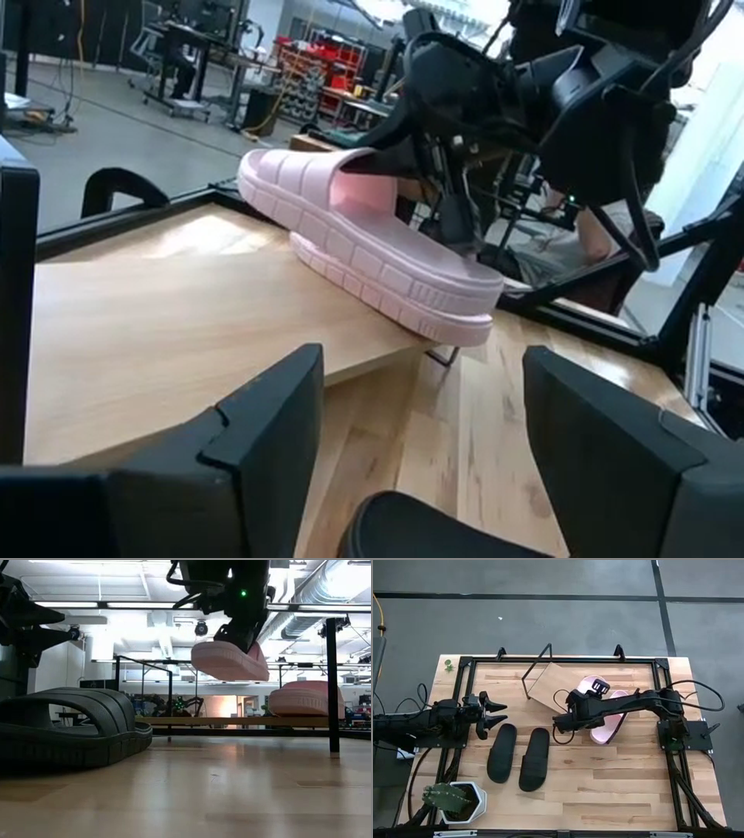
**Depth to the pink slide near 367,232, please. Measure in m.**
0.415

**Is the distance from the camera to pixel 547,127 smaller than the distance from the camera to pixel 252,267?**
yes

**Given pixel 732,379 and pixel 208,164, return the one closer to the camera.**
pixel 732,379

**distance from camera to pixel 110,172 (m)?**
0.613

**Depth of pixel 352,413 from the viewer (m)?**
0.402

**What's the camera depth reading for pixel 467,493 (m)?**
0.355

**How far do you reckon pixel 252,267 is from pixel 467,493 (m)?**
0.282

